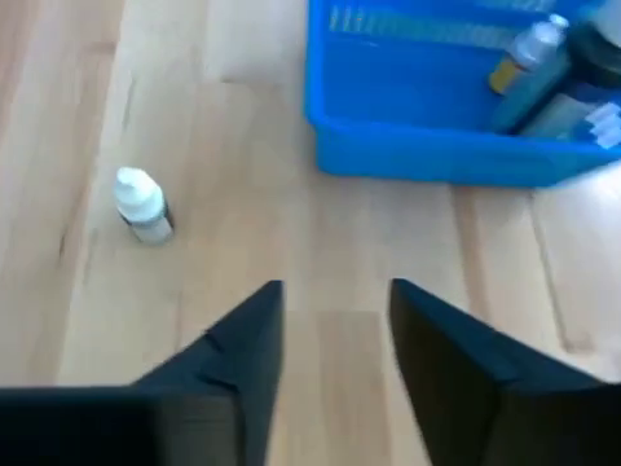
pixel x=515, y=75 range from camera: 0.228 meters.
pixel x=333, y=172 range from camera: 0.206 meters.
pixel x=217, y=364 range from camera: 0.063 meters.
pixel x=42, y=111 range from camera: 0.202 meters.
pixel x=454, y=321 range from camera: 0.080 meters.
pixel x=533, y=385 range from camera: 0.057 meters.
